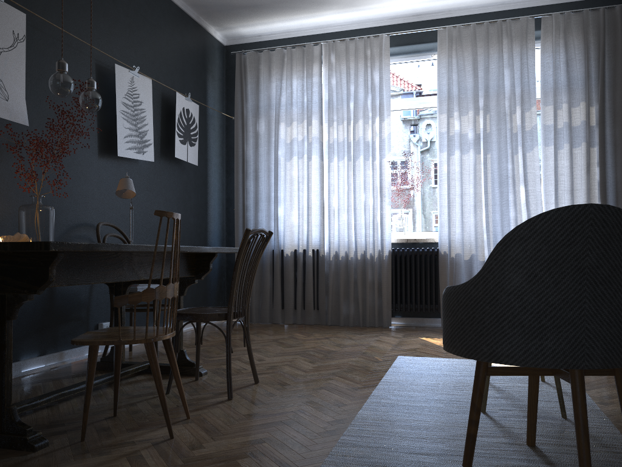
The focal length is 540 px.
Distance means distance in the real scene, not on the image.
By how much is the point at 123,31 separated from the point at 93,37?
0.38m

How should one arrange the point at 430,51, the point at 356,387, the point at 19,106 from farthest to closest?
the point at 430,51 > the point at 19,106 > the point at 356,387

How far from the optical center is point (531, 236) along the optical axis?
4.91 feet

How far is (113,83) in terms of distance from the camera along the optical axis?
3974 millimetres

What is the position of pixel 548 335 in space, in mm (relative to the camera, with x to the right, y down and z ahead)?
(663, 261, 1502)

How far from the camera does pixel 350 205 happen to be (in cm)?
515

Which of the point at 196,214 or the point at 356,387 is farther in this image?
the point at 196,214

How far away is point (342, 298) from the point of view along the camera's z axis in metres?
5.16

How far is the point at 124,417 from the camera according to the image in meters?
2.27

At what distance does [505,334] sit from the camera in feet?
5.11

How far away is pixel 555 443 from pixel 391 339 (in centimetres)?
247

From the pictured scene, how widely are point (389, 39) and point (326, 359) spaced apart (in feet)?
10.5

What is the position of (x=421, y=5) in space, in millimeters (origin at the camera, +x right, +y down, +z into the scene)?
(1028, -2201, 5021)

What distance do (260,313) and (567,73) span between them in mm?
3578

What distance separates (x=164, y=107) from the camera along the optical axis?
4648mm

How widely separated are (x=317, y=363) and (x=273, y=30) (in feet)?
12.1

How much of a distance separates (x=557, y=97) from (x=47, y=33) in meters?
3.99

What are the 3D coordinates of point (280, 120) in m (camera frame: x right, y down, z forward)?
(-0.30, -1.23, 5.46)

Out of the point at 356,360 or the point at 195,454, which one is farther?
the point at 356,360

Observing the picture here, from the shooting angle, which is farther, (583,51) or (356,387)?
(583,51)

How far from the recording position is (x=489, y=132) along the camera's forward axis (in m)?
4.81

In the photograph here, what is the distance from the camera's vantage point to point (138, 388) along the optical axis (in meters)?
2.77

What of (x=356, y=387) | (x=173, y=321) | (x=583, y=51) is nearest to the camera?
(x=173, y=321)
